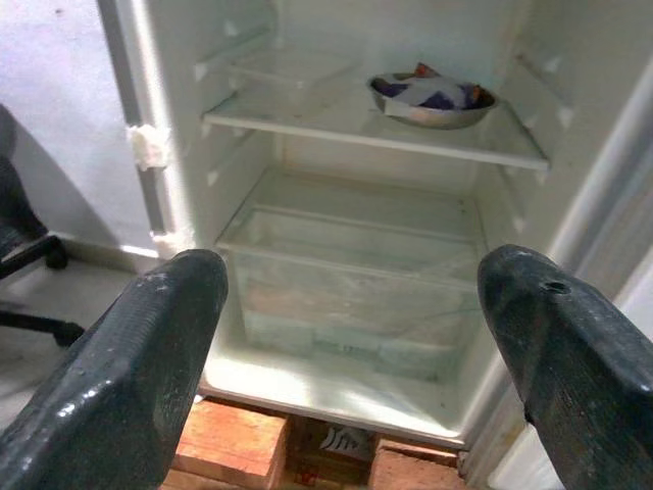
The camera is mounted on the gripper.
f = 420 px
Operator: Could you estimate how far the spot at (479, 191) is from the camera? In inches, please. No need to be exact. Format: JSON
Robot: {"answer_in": 26}
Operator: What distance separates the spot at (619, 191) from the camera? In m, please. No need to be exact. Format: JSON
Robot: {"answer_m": 0.32}
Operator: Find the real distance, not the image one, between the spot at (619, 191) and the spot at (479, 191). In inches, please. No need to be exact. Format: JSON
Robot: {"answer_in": 14}
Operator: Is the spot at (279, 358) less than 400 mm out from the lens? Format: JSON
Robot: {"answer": false}
